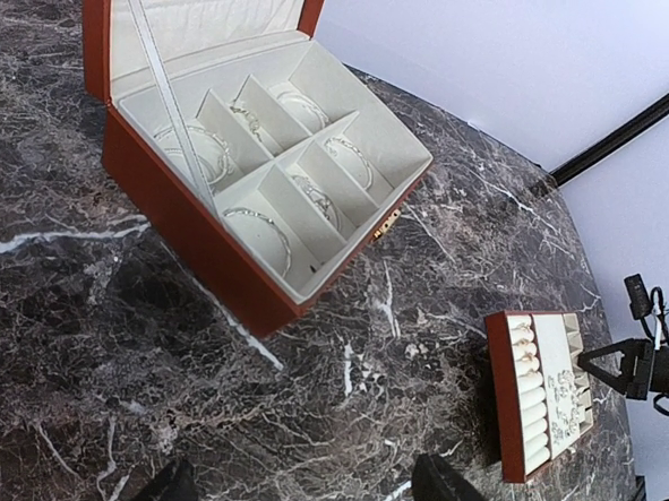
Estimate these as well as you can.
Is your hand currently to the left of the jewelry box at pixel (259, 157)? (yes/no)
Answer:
No.
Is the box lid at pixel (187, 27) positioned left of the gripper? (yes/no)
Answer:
Yes.
